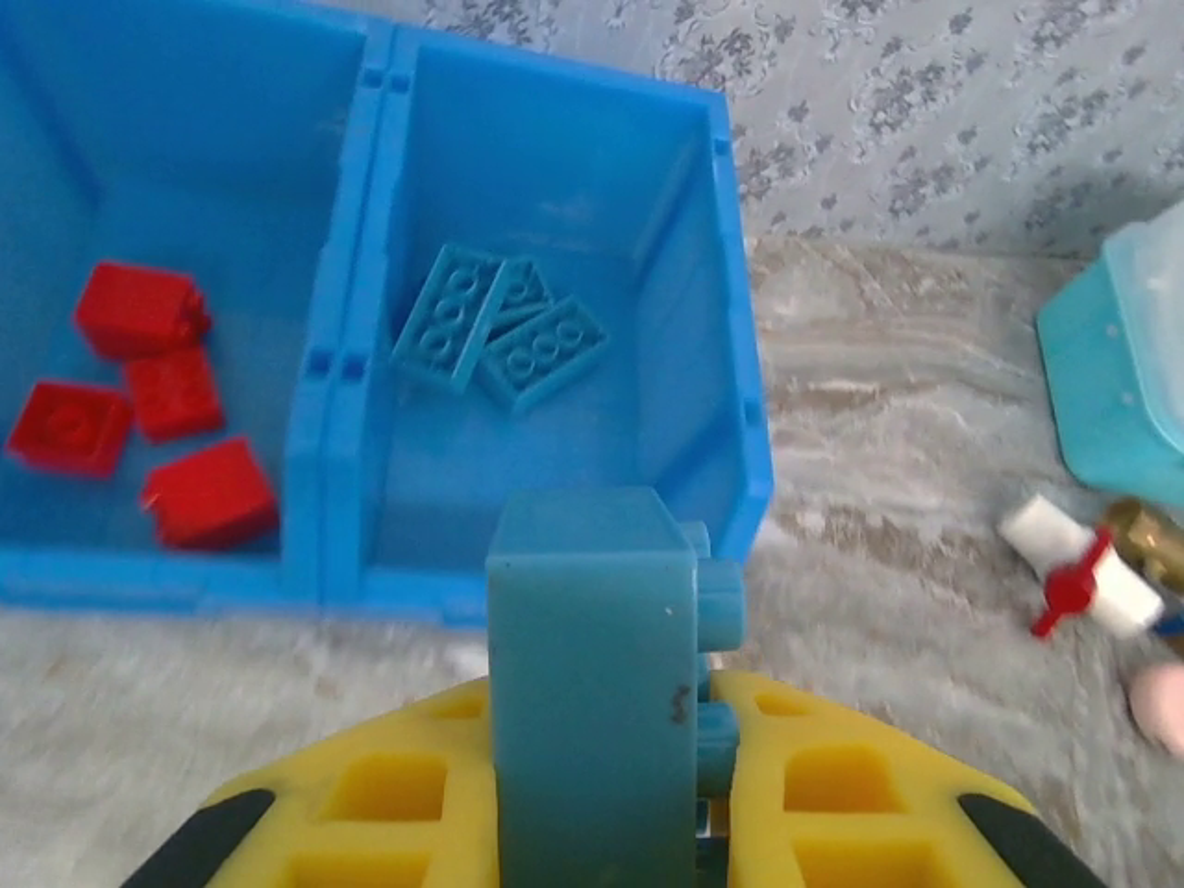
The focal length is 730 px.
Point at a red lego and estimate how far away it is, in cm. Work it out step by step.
Location: (211, 500)
Endpoints: (189, 455), (226, 546)
Size in pixels = sqrt((226 - 189)^2 + (546 - 455)^2) = 98 px
Real size ≈ 3.9 cm
Distance from the camera = focal length * real size / size in pixels = 730 * 3.9 / 98 = 29.1 cm
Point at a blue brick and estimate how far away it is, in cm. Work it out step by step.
Location: (561, 343)
Endpoints: (487, 389), (596, 323)
Size in pixels = sqrt((596 - 487)^2 + (389 - 323)^2) = 127 px
Real size ≈ 6.7 cm
Distance from the camera = focal length * real size / size in pixels = 730 * 6.7 / 127 = 38.5 cm
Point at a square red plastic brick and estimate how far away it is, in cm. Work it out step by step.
Location: (71, 430)
Endpoints: (64, 470), (75, 386)
Size in pixels = sqrt((75 - 64)^2 + (470 - 386)^2) = 85 px
Real size ≈ 3.5 cm
Distance from the camera = focal length * real size / size in pixels = 730 * 3.5 / 85 = 30.1 cm
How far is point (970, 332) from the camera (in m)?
0.48
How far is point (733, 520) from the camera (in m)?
0.26
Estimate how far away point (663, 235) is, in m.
0.38
